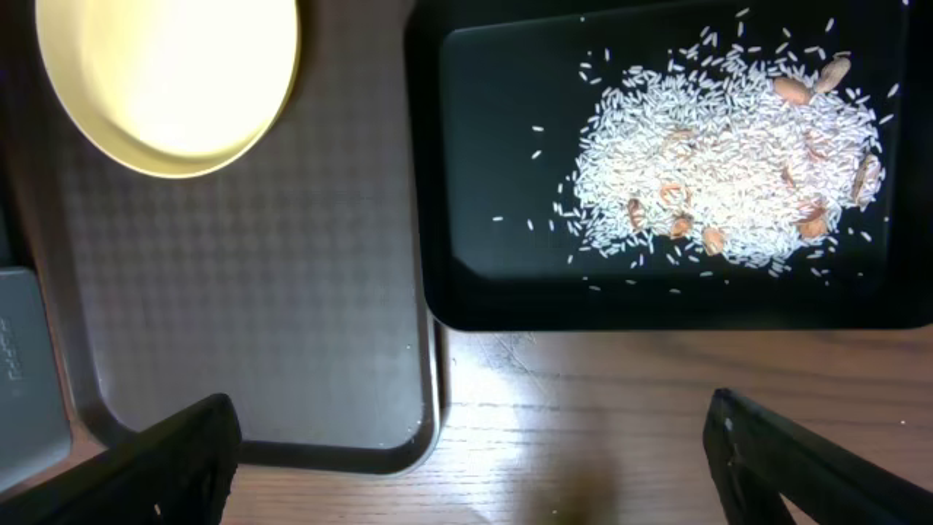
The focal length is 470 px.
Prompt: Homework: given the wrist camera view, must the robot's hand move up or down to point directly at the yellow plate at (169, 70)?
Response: up

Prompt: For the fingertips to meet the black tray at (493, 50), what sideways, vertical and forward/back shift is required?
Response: right: 17 mm / up: 68 mm / forward: 235 mm

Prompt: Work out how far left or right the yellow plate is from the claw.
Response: left: 198 mm

